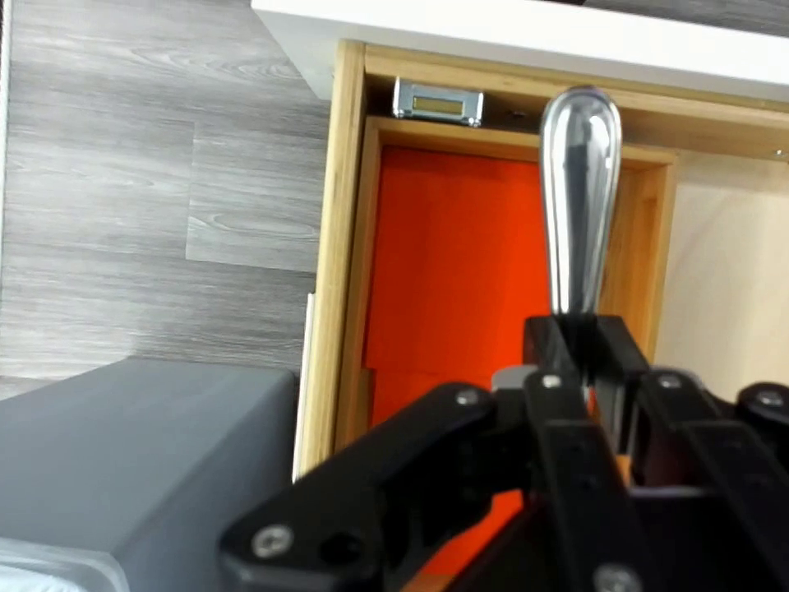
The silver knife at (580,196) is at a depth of 16 centimeters.
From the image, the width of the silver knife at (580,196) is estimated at 2 centimeters.
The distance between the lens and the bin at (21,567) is 36 centimeters.
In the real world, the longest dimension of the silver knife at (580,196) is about 6 centimeters.
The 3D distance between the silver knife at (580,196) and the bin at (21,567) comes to 41 centimeters.
